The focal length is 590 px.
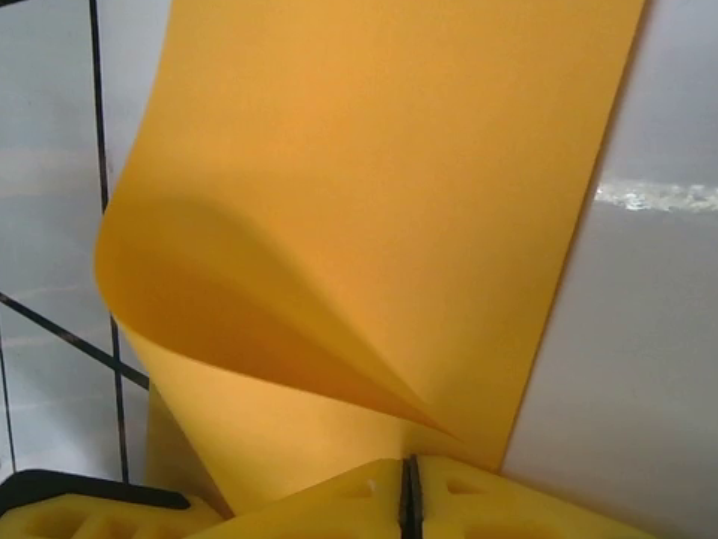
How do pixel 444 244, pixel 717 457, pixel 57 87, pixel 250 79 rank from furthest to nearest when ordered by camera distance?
1. pixel 57 87
2. pixel 250 79
3. pixel 444 244
4. pixel 717 457

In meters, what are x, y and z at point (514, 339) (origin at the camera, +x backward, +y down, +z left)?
(-0.079, 0.010, -0.021)

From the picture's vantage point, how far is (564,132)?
0.070 m

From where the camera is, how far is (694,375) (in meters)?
0.063

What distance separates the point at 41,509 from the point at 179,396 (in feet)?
0.119

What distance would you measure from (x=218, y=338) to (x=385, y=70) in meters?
0.063

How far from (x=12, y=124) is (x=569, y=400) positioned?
0.631 ft

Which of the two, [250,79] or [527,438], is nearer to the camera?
[527,438]

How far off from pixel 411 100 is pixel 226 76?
0.143 feet

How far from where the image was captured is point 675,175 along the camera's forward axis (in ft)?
0.203

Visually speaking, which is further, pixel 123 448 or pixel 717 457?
pixel 123 448

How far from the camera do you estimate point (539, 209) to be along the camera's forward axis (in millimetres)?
73

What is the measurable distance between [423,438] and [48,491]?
0.090 m

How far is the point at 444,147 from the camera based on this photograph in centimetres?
8.2

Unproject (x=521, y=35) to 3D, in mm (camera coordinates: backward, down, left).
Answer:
(-72, -29, -20)

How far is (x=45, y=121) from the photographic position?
0.577ft

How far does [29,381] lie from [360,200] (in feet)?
0.597

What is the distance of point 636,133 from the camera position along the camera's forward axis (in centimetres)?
6.4

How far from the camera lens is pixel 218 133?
115 mm

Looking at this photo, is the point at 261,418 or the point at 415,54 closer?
the point at 415,54

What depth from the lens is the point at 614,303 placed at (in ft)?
0.225

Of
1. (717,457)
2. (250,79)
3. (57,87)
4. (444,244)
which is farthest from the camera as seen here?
(57,87)

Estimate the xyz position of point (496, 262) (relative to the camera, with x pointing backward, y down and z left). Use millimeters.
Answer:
(-79, -1, -19)
